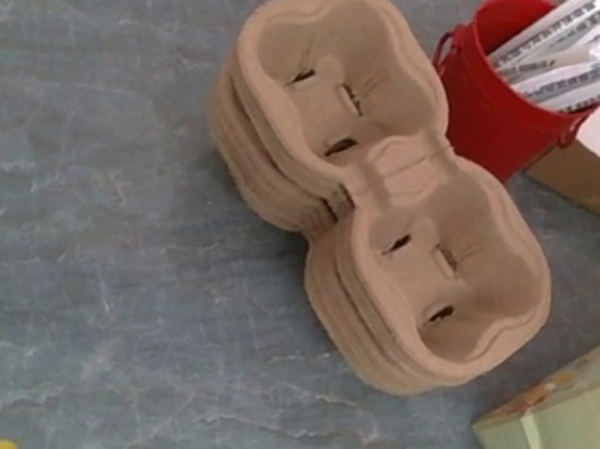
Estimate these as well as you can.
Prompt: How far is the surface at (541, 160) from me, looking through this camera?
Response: Approximately 0.514 meters

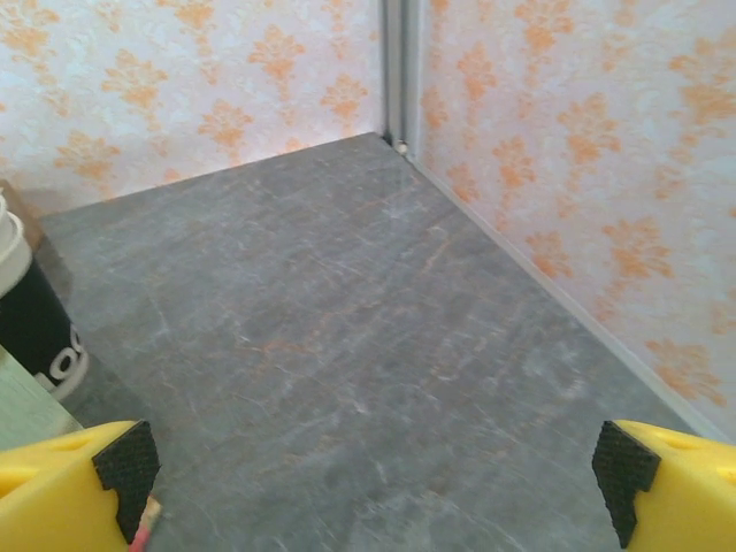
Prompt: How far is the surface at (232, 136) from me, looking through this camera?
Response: Approximately 0.507 meters

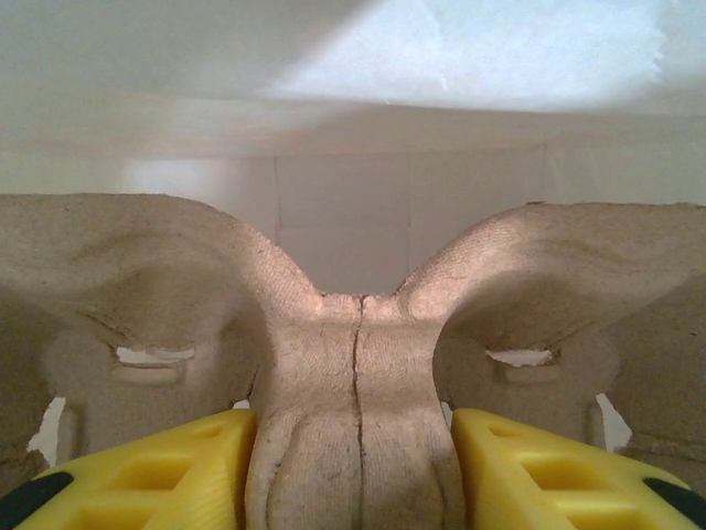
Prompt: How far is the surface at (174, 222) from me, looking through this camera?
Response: Approximately 0.070 meters

